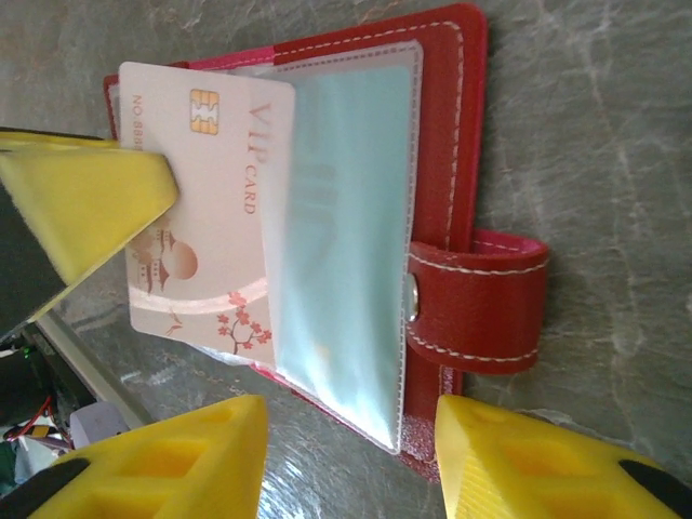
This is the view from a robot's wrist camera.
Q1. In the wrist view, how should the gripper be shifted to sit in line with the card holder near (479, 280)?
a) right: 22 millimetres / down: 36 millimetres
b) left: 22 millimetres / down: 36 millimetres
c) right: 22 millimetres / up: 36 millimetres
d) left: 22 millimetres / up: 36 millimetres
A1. c

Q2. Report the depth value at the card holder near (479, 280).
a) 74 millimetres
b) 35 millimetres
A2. a

